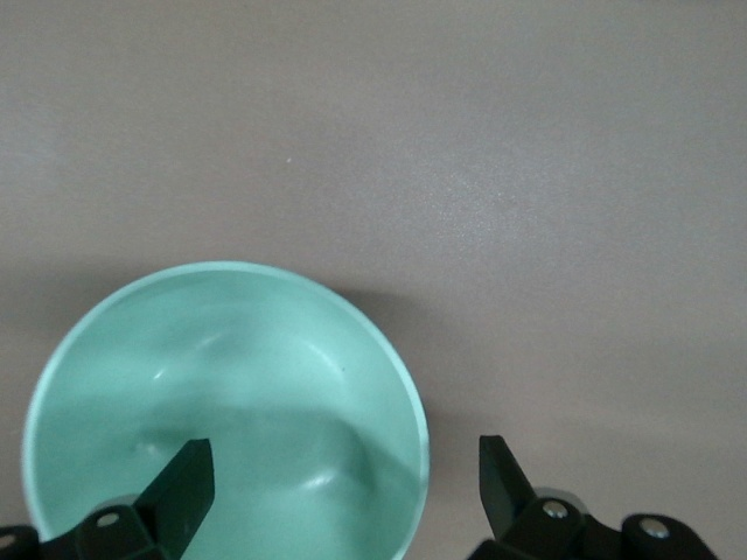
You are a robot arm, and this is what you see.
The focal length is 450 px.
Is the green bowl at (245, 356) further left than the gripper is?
yes
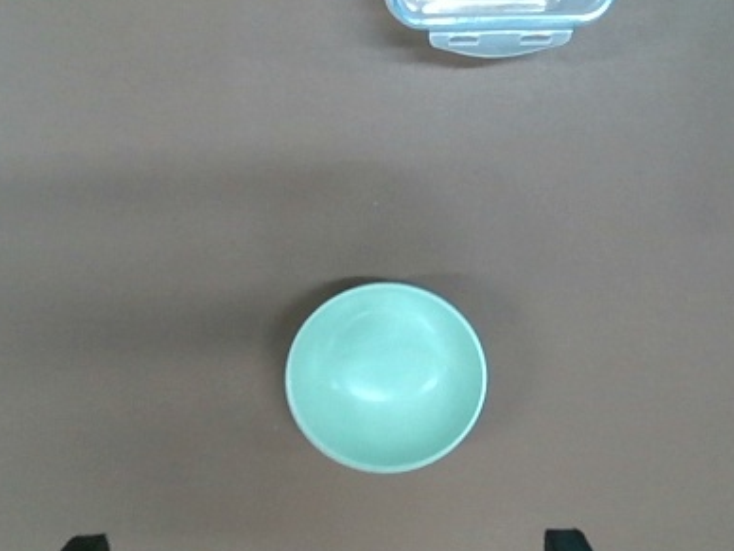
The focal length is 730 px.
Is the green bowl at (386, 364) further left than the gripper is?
no
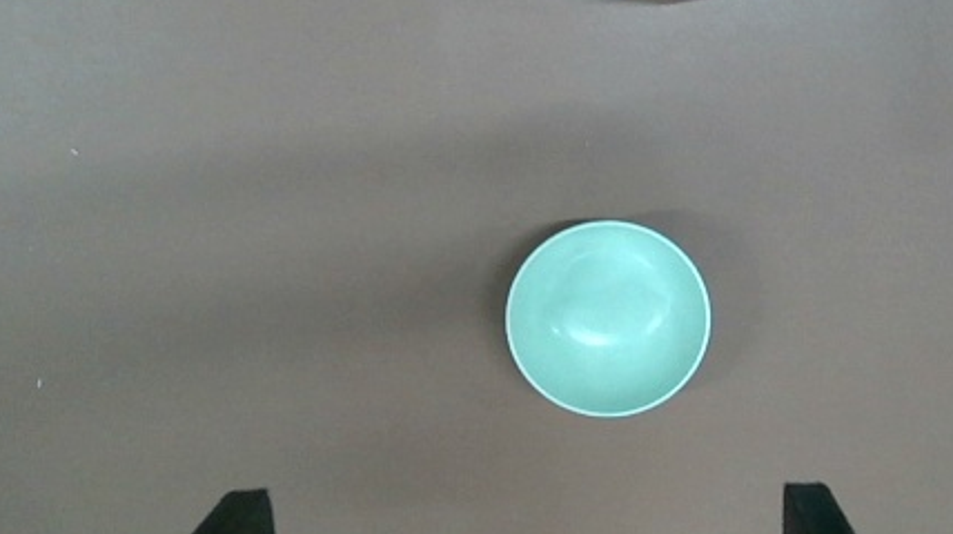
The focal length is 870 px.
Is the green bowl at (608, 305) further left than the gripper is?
no
